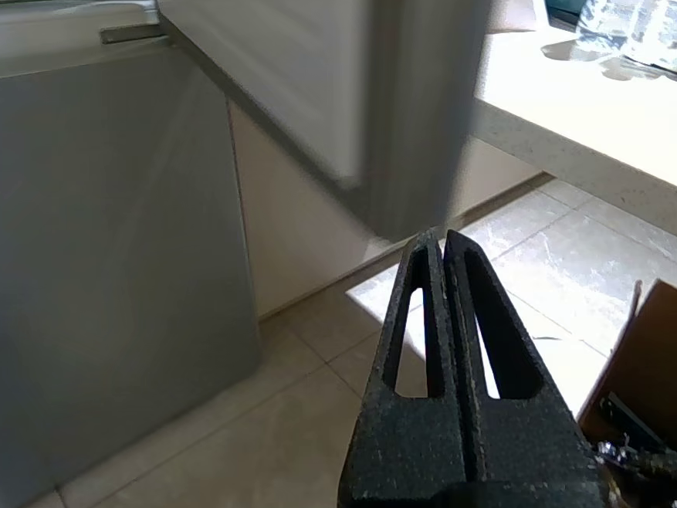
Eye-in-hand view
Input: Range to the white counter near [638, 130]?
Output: Around 50.3 centimetres.
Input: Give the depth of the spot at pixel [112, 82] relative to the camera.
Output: Roughly 73.0 centimetres.
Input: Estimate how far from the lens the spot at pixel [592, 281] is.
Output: That's 152.9 centimetres.
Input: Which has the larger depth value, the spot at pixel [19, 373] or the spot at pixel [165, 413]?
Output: The spot at pixel [165, 413] sits farther back.
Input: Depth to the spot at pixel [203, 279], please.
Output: 98.4 centimetres from the camera.
